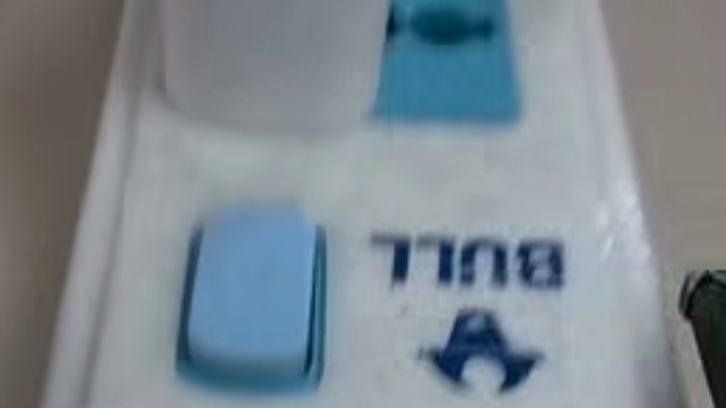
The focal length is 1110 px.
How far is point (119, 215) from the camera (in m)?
0.106
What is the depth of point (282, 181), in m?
0.107
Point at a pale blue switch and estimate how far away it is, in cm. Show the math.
Location: (249, 299)
Edge pixels: (184, 292), (322, 301)
Span in pixels = √((322 − 184)² + (301 − 292)²) = 138 px
Actual span ≈ 1.2 cm
Distance = focal length × actual span / span in pixels = 1110 × 1.2 / 138 = 9.7 cm
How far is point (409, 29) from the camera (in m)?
0.120
